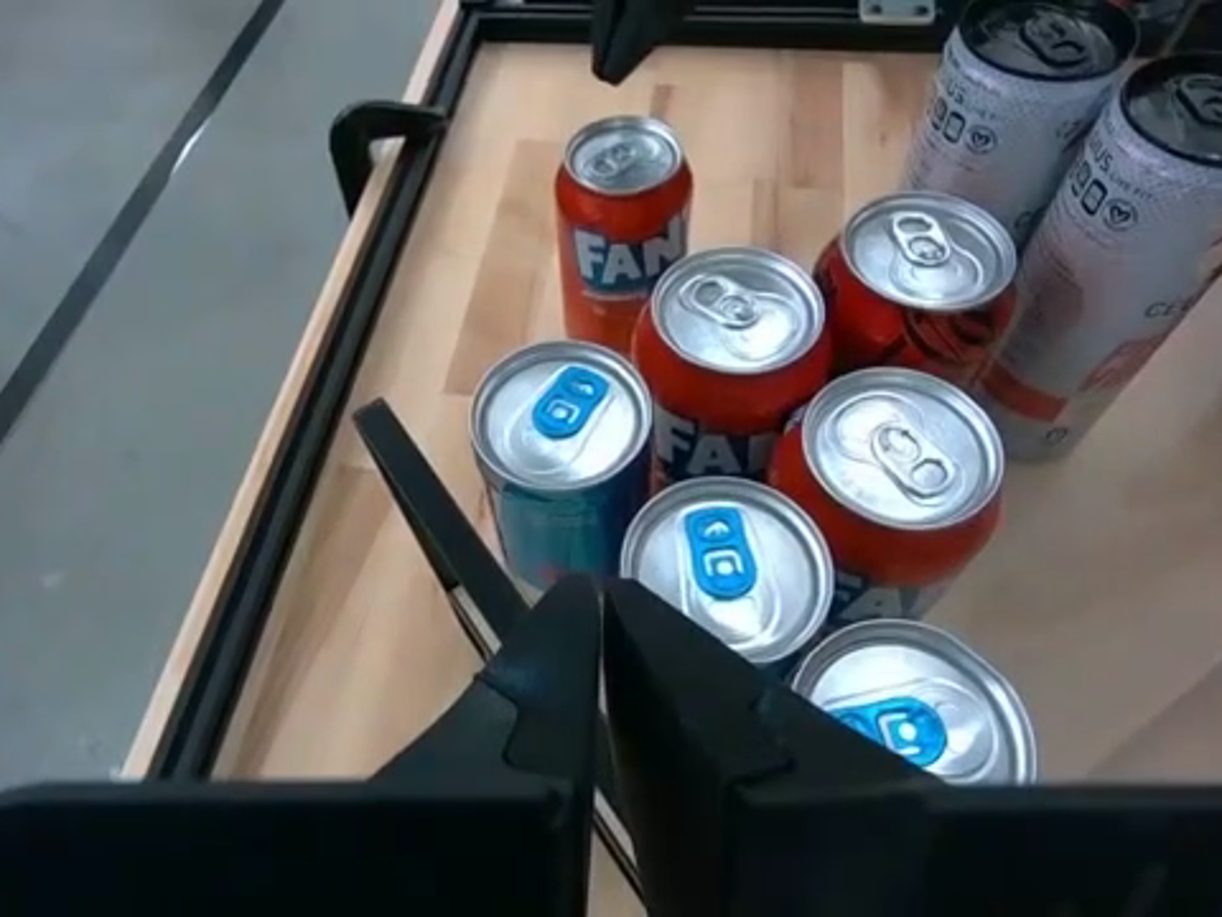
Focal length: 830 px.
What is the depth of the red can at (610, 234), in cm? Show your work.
Physical span ≈ 5.9 cm
Edges: (558, 234), (686, 234)
Span in the image = 686 - 558 = 128 px
Depth = focal length × physical span / span in the image = 830 × 5.9 / 128 = 38.3 cm
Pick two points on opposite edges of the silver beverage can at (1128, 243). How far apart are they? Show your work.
Physical span ≈ 5.6 cm
Edges: (1063, 188), (1195, 300)
Span in the image = √((1195 - 1063)² + (300 - 188)²) = 173 px
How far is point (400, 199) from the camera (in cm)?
53.5
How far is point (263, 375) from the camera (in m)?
1.561
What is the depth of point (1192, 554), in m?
0.331
